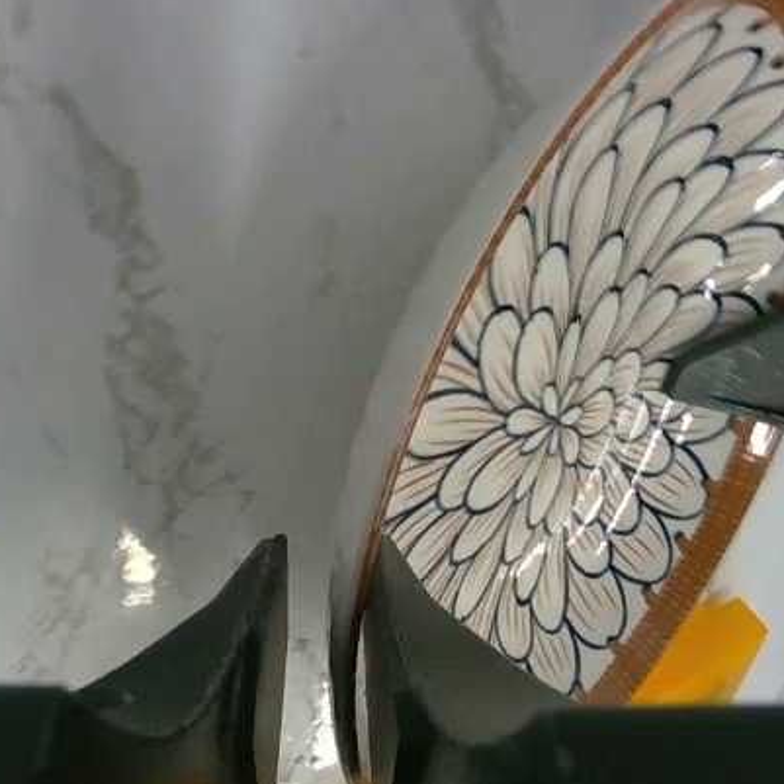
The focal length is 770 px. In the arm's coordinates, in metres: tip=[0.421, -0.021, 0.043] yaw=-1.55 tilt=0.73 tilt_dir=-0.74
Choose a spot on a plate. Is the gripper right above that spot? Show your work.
Plate: at (564, 503)
Going straight down, the gripper lands at: (241, 488)
Error right in the picture ~ 0.097 m
Error up in the picture ~ -0.024 m
Picture right, in the arm's axes = (cos(yaw), sin(yaw)) = (cos(-1.55), sin(-1.55)) = (0.021, -1.000)
Picture up, in the arm's axes = (-sin(yaw), cos(yaw)) = (1.000, 0.021)
Move = error right * picture right + error up * picture up = 0.097 * (0.021, -1.000) + (-0.024) * (1.000, 0.021) = (-0.022, -0.098) m
Target = tip + move = (0.421, -0.021) + (-0.022, -0.098) = (0.399, -0.119) m
Length of the move = sqrt((-0.022)**2 + (-0.098)**2) = 0.100 m
Lined up (within 0.02 m)? 0.100 >= 0.02, so no
